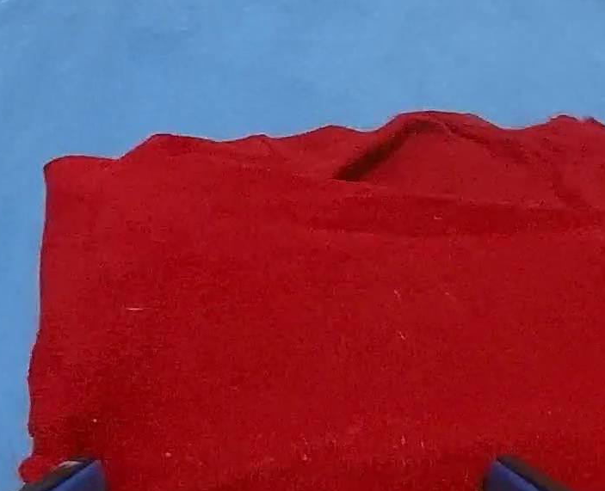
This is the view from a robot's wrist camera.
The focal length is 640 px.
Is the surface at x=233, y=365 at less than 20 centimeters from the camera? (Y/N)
Y
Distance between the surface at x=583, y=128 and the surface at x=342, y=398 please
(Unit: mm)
roughly 233 millimeters
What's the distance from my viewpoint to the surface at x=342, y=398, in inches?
Maybe 5.8 inches.
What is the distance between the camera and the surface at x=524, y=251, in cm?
Depth: 20.4 centimeters.
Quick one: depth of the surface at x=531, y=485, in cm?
About 10.9 centimeters.
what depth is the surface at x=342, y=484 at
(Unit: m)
Roughly 0.129 meters from the viewpoint.
